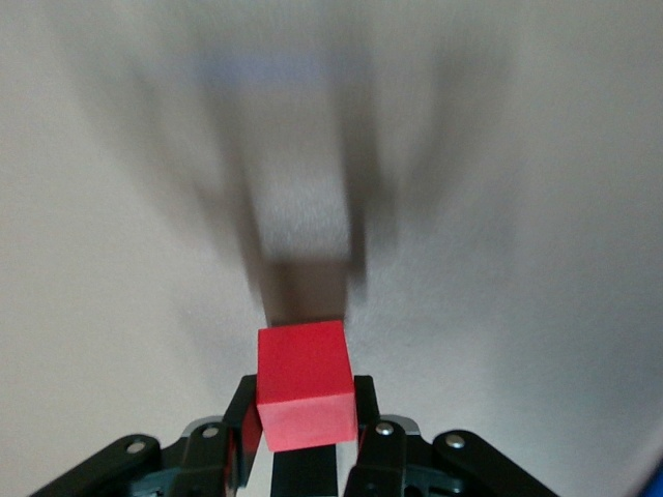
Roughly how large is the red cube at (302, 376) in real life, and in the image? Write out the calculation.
Real size ≈ 4.7 cm
Edges: (297, 325), (311, 447)
Size in the image = √((311 − 297)² + (447 − 325)²) = 123 px
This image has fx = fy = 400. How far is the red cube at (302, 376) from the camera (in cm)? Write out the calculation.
Depth = focal length × real size / size in the image = 400 × 4.7 / 123 = 15.3 cm
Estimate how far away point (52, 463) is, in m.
0.241
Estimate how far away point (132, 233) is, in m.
0.162
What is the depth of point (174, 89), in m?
0.134
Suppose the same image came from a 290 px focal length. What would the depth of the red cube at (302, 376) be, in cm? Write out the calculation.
Depth = focal length × real size / size in the image = 290 × 4.7 / 123 = 11.1 cm
